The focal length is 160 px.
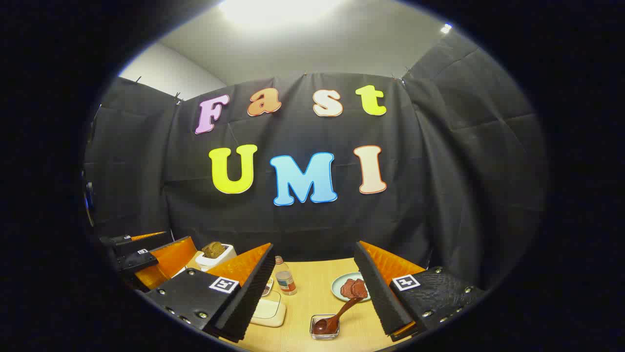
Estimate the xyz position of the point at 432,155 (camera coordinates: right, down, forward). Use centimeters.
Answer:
(70.3, -15.4, 72.6)

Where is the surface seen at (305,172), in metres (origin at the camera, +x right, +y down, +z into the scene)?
(-0.044, -0.038, 0.820)

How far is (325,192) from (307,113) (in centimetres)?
53.2

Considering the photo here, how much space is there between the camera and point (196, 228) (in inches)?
29.58

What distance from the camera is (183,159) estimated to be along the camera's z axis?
0.740 meters

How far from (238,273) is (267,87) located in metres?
1.126

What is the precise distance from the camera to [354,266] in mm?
607

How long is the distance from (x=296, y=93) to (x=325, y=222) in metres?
0.901

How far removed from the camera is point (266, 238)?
30.94 inches

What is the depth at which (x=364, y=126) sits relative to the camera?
2.800 ft

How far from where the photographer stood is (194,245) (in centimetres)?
70.7

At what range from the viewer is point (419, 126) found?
0.818 meters

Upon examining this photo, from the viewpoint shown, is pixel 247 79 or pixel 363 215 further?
pixel 247 79

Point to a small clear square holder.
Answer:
[324,328]

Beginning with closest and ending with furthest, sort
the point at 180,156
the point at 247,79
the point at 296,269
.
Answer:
the point at 296,269, the point at 180,156, the point at 247,79

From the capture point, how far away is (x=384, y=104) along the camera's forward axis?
2.856ft

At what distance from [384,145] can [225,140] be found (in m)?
0.950

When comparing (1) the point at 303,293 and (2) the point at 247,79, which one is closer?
(1) the point at 303,293
